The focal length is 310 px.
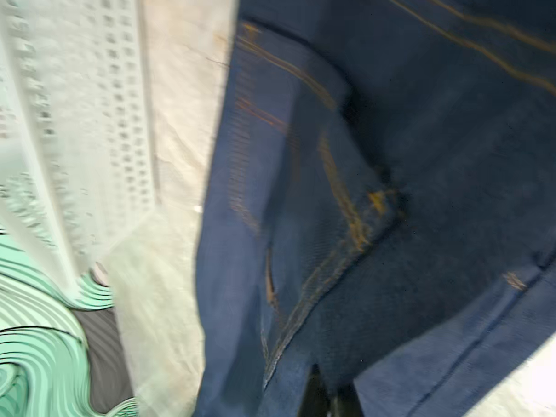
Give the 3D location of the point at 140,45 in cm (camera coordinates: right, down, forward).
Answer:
(-11.1, -12.6, 27.4)

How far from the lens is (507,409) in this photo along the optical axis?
0.576 ft

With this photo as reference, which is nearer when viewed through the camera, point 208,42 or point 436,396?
point 436,396

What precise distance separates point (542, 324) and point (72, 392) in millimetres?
887

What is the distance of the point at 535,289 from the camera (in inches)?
5.42

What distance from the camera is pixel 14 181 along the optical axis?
0.396 m

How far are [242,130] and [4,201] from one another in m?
0.305

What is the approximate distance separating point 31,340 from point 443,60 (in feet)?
2.470

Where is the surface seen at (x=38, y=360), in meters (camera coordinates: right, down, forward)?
(-0.434, 0.262, 0.647)

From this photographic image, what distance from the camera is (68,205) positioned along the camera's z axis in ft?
0.886

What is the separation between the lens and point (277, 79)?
0.192m

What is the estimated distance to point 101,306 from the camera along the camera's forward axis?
25.57 inches

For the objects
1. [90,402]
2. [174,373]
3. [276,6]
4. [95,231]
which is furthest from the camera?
[90,402]

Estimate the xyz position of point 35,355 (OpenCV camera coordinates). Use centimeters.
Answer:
(-43.3, 25.0, 63.6)

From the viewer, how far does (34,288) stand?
57.5 cm

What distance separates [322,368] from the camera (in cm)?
9.2

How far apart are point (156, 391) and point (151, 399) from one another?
5.1 cm

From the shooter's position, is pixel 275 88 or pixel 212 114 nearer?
pixel 275 88

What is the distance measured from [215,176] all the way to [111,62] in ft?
0.361

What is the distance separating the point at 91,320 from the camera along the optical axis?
689 millimetres

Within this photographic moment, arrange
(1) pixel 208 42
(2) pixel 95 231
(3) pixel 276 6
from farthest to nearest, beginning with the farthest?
1. (2) pixel 95 231
2. (1) pixel 208 42
3. (3) pixel 276 6

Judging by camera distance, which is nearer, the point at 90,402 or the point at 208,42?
the point at 208,42

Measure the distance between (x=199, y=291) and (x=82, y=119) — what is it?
18.5cm
